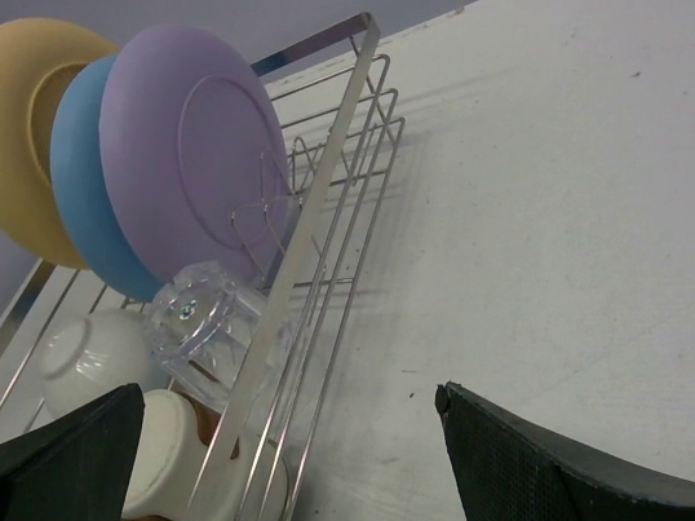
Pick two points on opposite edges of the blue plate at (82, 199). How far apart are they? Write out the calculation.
Real span ≈ 14.8 cm
Edges: (74, 79), (119, 291)
Apparent span = √((119 - 74)² + (291 - 79)²) = 217 px
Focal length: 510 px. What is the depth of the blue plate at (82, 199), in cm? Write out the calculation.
Depth = focal length × real span / apparent span = 510 × 14.8 / 217 = 34.8 cm
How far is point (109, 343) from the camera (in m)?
0.387
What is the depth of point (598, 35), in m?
0.393
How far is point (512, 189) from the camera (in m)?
0.356
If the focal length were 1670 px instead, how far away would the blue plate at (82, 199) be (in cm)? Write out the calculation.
Depth = focal length × real span / apparent span = 1670 × 14.8 / 217 = 113.9 cm
